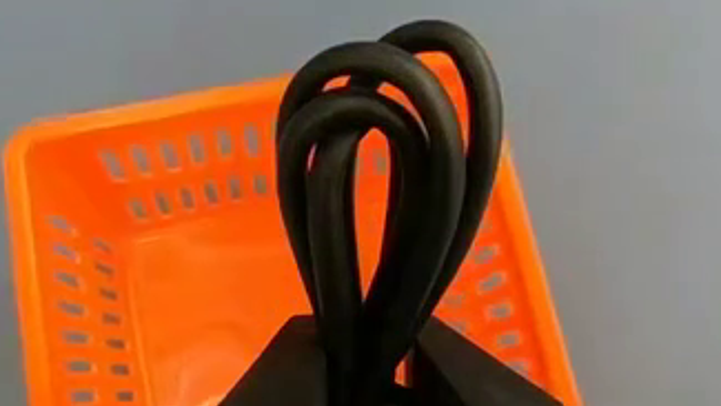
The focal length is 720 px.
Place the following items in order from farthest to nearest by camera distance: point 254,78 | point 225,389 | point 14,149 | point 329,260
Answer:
point 254,78
point 225,389
point 14,149
point 329,260

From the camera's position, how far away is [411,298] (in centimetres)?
9.3

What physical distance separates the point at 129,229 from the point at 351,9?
0.327 feet

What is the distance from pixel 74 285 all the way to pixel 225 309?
4.9 centimetres

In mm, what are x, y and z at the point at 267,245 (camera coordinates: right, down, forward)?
(-28, 12, 210)

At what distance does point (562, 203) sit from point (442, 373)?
151mm

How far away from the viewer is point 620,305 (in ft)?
0.715

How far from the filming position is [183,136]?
0.568 feet

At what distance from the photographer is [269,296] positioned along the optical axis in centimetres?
20.7

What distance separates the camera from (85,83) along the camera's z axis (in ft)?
0.726

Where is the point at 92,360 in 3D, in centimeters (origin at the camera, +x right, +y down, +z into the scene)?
(-6.4, 3.7, 16.6)

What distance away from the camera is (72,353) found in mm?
158

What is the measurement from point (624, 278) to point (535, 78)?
6.8cm

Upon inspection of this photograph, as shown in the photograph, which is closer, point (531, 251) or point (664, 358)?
point (531, 251)

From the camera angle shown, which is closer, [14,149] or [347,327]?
[347,327]

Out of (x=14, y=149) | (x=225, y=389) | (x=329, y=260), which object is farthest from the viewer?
(x=225, y=389)

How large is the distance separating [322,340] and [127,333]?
11.7 cm

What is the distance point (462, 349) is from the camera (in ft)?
0.305

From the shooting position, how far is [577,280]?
0.717ft

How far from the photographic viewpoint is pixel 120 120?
0.164 metres

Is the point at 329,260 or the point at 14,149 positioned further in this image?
the point at 14,149

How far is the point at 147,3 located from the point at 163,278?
9.0cm

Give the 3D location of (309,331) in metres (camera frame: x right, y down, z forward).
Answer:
(-0.007, 0.018, 0.098)
